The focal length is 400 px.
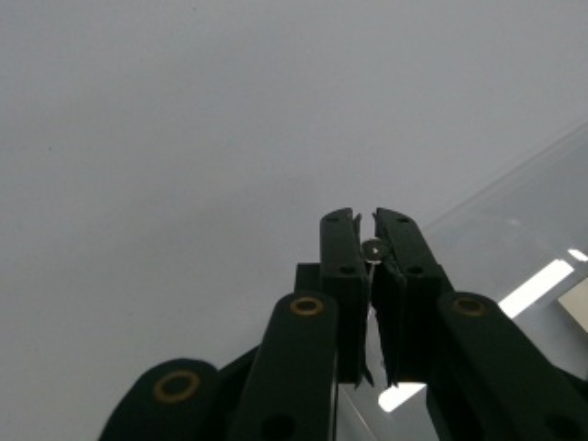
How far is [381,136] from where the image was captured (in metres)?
0.172

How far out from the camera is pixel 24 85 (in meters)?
0.175

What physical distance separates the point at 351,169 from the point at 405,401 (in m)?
0.090

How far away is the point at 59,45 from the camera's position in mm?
183

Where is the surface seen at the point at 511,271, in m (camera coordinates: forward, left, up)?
(0.151, -0.086, -0.020)

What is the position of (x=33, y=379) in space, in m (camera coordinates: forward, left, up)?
(0.134, 0.083, -0.051)

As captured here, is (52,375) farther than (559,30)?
No

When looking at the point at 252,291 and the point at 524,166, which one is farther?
the point at 524,166

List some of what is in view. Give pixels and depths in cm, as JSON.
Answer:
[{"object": "small metal pin", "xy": [375, 247], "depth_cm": 9.4}]

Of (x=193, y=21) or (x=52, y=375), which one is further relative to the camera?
(x=193, y=21)

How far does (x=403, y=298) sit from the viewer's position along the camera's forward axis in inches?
3.01

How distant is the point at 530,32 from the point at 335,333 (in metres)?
0.212

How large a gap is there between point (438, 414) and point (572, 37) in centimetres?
22.0

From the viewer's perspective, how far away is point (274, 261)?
5.91 inches

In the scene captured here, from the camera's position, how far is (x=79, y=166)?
162mm

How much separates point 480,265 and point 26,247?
16.9 cm

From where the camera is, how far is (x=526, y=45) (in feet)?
0.640

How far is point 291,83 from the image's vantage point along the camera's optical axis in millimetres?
180
